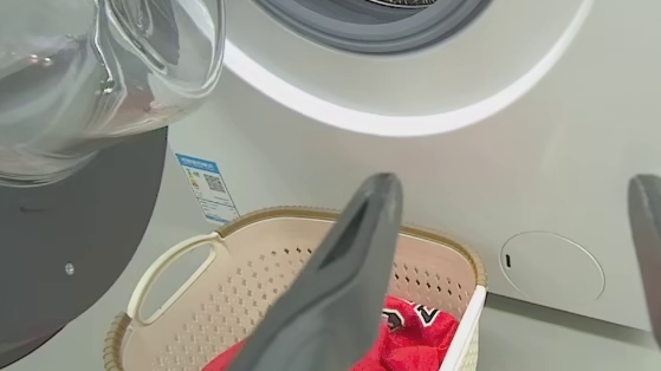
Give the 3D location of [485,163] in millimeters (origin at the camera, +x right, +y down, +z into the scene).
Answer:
(136, -18, 507)

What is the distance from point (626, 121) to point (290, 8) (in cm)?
31.6

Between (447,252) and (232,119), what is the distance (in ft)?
0.898

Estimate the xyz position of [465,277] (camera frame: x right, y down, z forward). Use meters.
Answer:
(0.123, 0.085, 0.536)

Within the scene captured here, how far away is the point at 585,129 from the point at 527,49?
79 millimetres

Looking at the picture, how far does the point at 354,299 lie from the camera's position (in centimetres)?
8.1

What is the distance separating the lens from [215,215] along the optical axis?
80.6 cm

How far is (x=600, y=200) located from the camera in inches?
18.26

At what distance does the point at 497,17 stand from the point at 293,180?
0.315m

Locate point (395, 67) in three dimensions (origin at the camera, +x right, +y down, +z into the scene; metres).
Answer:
(0.057, -0.105, 0.522)

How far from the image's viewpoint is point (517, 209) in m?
0.521

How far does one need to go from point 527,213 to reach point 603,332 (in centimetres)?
17.6

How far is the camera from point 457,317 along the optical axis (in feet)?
1.906

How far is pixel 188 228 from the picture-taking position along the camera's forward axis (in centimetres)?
88.7

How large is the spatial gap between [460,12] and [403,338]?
0.304 meters

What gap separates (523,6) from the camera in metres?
0.415

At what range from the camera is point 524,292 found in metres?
0.589

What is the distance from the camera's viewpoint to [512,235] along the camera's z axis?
21.49 inches
